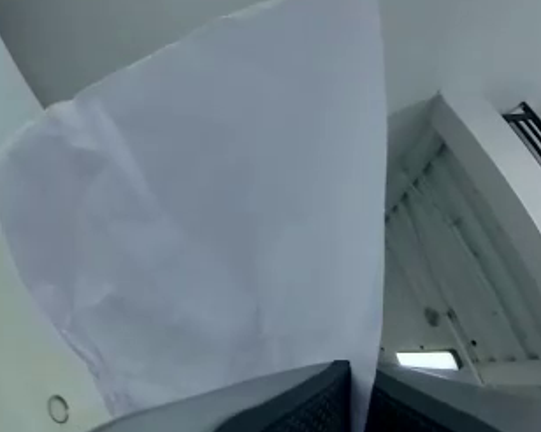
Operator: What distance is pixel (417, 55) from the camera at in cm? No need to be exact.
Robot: 102 centimetres.
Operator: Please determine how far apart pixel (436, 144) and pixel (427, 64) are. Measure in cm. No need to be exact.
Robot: 77 centimetres.
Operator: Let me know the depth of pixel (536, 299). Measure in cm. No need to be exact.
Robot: 110 centimetres.
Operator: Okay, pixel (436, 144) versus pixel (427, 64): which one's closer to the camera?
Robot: Pixel (427, 64).
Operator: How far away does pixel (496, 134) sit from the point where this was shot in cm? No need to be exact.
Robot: 126 centimetres.
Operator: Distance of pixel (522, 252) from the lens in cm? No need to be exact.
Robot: 101 centimetres.
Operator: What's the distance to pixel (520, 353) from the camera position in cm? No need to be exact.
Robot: 122 centimetres.
